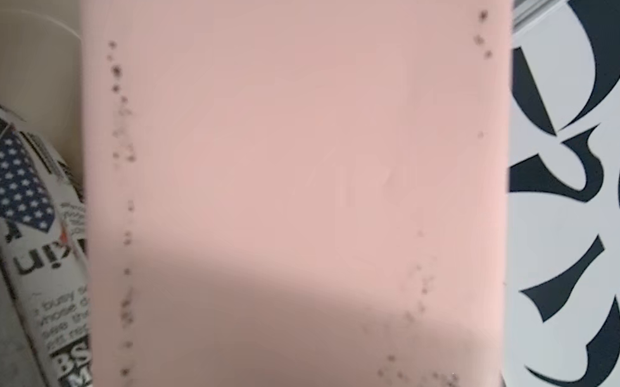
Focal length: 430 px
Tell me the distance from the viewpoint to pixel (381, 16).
62mm.
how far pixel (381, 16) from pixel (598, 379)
601mm.
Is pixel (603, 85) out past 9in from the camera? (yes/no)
Yes.
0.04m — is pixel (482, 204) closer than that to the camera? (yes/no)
No.
